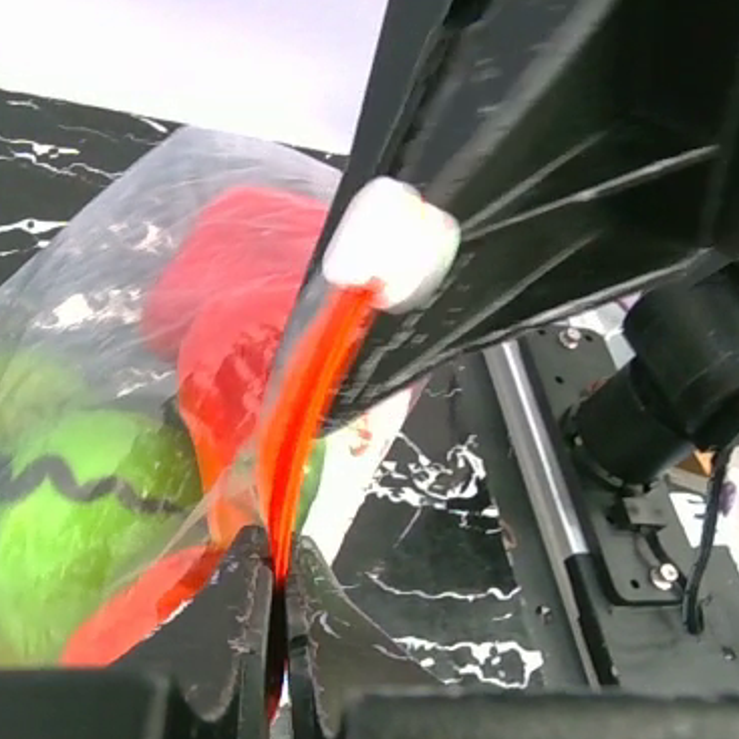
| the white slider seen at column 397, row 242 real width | 18 millimetres |
